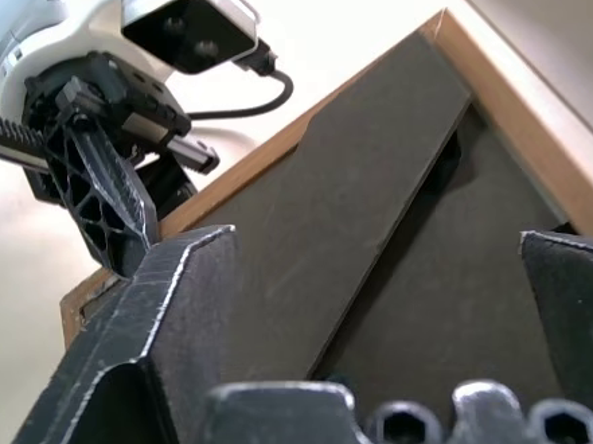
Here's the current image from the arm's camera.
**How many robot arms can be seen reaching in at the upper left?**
Just one

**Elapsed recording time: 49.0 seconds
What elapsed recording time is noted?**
49.0 seconds

**Between pixel (106, 58) and pixel (379, 119), which is further from where the shot was taken?**
pixel (106, 58)

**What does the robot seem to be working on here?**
It seems to be handling a wood-edged frame with a dark back panel.

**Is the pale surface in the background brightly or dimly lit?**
It is brightly lit, looking almost washed out in places.

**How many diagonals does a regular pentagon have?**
A regular pentagon has five diagonals.

